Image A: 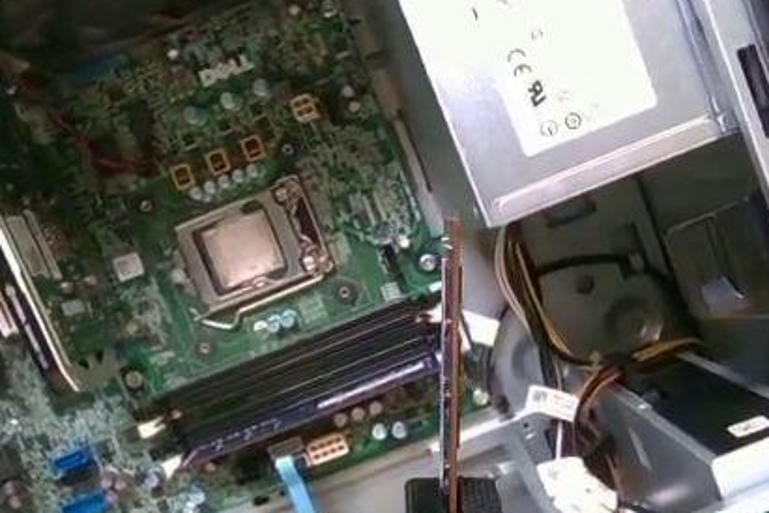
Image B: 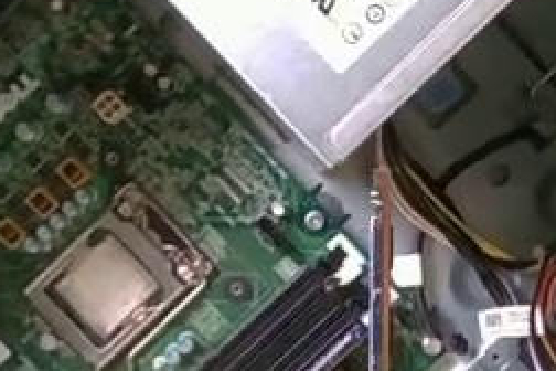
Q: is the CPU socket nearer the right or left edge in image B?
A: Left.
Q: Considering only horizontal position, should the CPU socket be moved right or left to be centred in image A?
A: Right.
